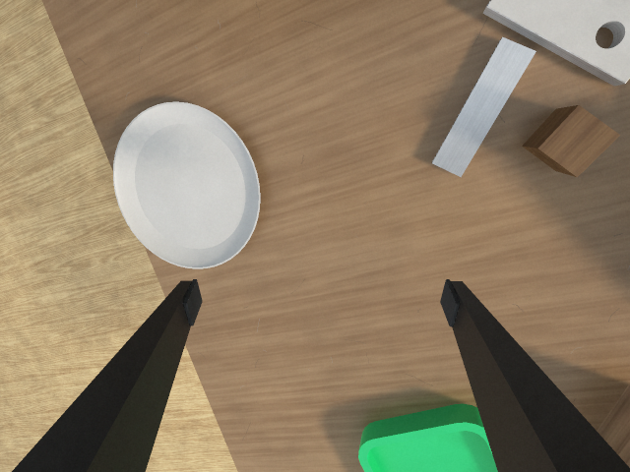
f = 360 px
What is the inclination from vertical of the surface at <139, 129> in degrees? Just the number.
65

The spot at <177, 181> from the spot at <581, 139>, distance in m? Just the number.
0.275

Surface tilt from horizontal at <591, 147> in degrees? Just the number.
0

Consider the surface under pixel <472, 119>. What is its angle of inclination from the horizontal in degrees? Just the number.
0

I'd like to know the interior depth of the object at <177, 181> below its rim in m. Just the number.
0.007

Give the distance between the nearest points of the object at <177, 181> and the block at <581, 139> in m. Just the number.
0.178

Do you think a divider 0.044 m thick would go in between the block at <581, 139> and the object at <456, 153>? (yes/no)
no

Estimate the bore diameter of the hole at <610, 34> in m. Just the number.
0.013

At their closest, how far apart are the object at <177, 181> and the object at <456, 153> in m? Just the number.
0.124

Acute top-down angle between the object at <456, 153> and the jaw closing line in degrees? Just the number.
65

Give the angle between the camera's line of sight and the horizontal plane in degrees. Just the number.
68

